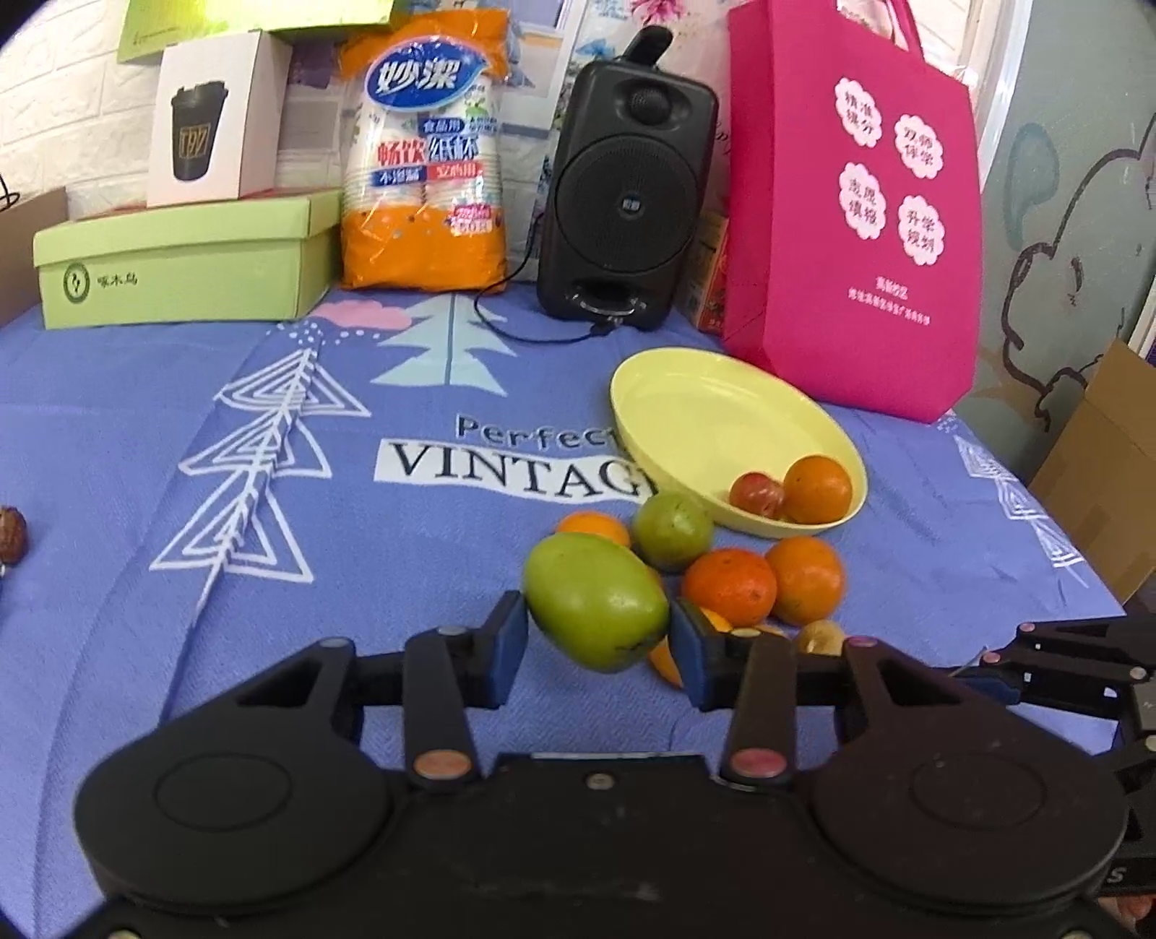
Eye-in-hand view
Operator: Which would be easier to squeeze onto a nearly full shelf, the black speaker or the green fruit at (592, 594)?
Robot: the green fruit
Operator: To get the green box at (262, 256) more centred, should the arm rotate the camera a bit left?
Robot: yes
Operator: A rangefinder aimed at the green fruit at (592, 594) accidentally measured the black speaker instead. Is the resulting reading for the green fruit at (592, 594) too high or too low?
Robot: too high
Operator: Should a claim that the green fruit at (592, 594) takes up more space than the black speaker be corrected?
Robot: yes
Operator: With two side-by-side cameras at this spot, which would have the bigger pixel offset between views: the black speaker or the green fruit at (592, 594)?
Robot: the green fruit
